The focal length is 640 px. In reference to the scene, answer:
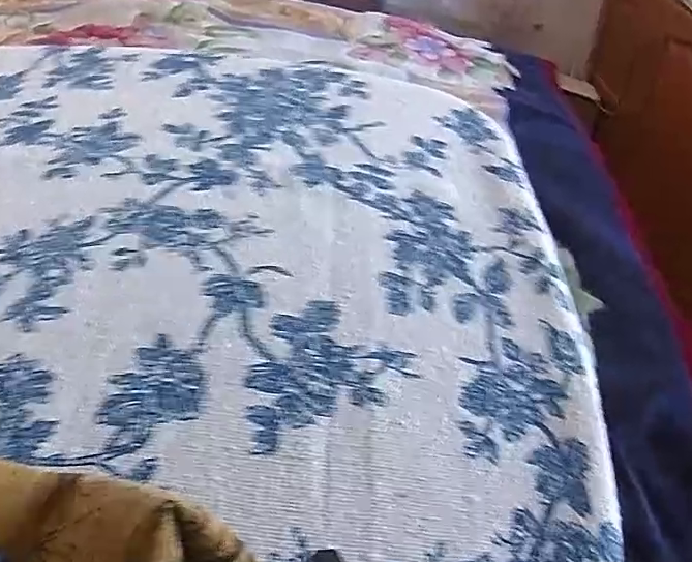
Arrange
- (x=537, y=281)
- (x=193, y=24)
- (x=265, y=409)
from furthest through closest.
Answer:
1. (x=193, y=24)
2. (x=537, y=281)
3. (x=265, y=409)

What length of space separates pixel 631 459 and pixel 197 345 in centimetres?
45.7

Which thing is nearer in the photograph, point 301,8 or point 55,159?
point 55,159

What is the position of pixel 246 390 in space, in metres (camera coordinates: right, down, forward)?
(-0.023, 0.026, 0.148)

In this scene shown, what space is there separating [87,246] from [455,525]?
126mm

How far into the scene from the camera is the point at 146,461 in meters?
0.127

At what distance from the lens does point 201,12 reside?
1.140 meters

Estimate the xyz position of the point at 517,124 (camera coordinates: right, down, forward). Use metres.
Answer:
(0.278, -0.247, 0.973)

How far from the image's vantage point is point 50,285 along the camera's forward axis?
0.534ft

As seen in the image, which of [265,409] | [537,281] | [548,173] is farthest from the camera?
[548,173]

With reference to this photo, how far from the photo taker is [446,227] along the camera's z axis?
218 mm

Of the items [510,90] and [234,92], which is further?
[510,90]

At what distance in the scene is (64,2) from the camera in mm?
1134

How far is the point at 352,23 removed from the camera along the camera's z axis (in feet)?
3.962

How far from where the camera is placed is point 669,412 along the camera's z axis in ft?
1.781

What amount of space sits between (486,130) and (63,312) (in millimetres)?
206

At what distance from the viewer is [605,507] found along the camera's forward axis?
143 mm

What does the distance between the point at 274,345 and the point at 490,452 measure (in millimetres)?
60

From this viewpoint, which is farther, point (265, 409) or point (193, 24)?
point (193, 24)

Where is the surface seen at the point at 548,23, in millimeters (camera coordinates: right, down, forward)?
(681, -816, 1864)

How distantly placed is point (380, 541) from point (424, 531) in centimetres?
1.1

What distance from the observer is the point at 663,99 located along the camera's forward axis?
1.504 meters

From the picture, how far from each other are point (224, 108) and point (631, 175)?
5.483ft
